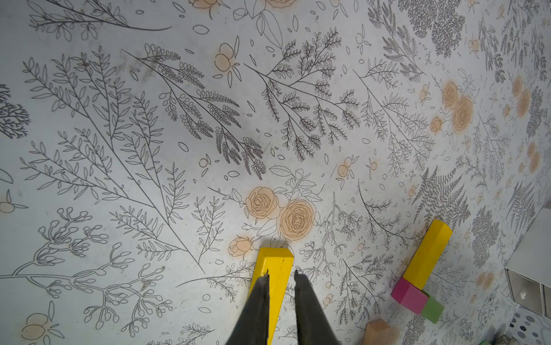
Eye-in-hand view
Before I do anything, I need to know how wide the yellow block @ column 419, row 268 is. Measure in meters. Leave out the unit. Answer: 0.033
Nearer to camera: the green block @ column 433, row 309, or the magenta block @ column 406, row 293? Answer: magenta block
how long is the yellow block @ column 419, row 268
Measure in meters. Leave out the unit. Answer: 0.090
